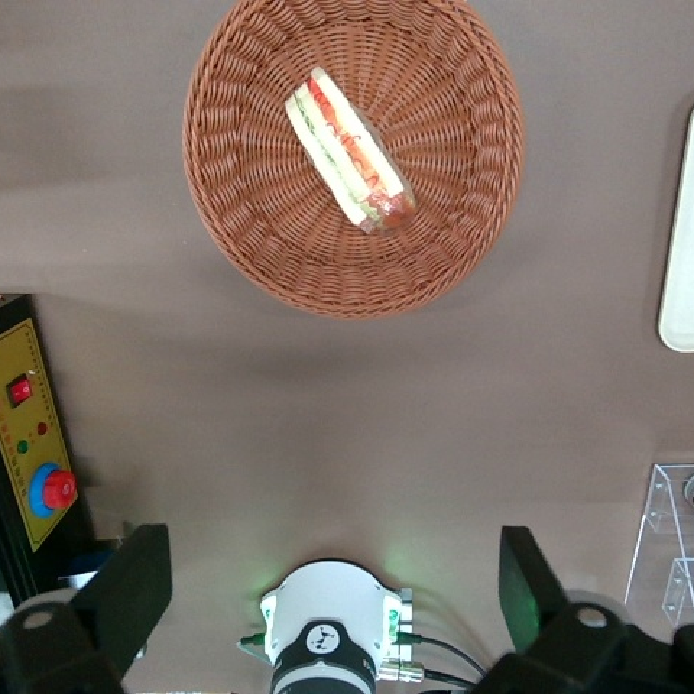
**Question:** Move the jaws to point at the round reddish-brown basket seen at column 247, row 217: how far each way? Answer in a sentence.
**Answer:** The sideways and vertical offset from the gripper's axis to the round reddish-brown basket is 11.3 cm left and 11.9 cm up.

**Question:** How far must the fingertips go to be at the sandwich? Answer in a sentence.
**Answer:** The gap from the gripper tips to the sandwich is around 34.8 cm.

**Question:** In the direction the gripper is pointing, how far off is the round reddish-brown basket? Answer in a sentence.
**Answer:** The axial distance from the jaws to the round reddish-brown basket is 39.6 cm.

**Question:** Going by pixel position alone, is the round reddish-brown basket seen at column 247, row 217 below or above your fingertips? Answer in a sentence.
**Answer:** The round reddish-brown basket seen at column 247, row 217 appears above the fingertips in the photo.

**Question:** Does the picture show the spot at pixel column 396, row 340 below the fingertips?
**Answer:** No.

